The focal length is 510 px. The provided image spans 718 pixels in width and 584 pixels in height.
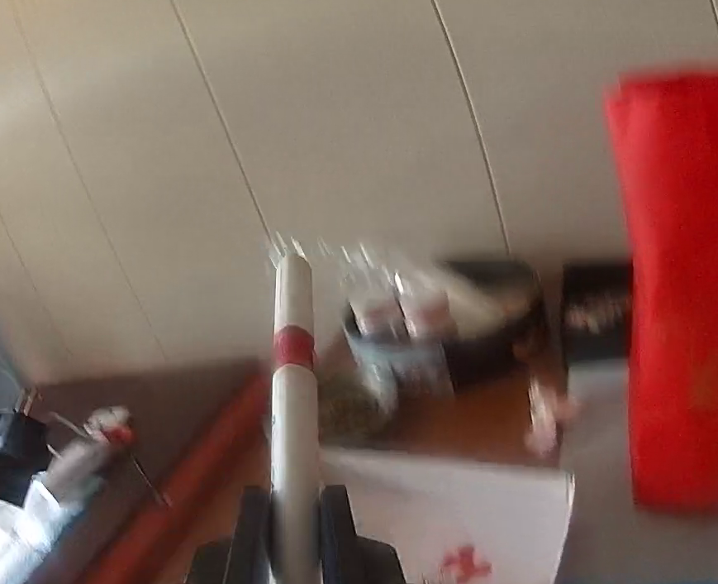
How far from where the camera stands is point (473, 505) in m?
0.384

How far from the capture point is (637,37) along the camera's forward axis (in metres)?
0.539

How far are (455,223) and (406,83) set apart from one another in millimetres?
217

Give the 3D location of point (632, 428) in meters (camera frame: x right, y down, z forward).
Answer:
(0.211, 0.094, 0.338)

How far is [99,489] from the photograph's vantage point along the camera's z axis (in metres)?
0.690

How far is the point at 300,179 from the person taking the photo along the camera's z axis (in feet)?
2.639

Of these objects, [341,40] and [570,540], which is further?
[341,40]

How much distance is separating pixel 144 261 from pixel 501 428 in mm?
810

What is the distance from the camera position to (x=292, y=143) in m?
0.780

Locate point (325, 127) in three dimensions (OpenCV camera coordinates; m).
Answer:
(-0.045, -0.251, 0.751)

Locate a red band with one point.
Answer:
[293, 347]

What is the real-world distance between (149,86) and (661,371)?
872mm

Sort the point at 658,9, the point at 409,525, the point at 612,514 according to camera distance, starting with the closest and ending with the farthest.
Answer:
the point at 612,514, the point at 409,525, the point at 658,9

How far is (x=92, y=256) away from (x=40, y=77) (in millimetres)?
434

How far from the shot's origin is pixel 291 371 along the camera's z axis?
0.476 ft

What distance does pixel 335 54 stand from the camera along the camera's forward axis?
0.692 metres

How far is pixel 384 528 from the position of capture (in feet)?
1.287

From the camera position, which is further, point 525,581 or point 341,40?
point 341,40
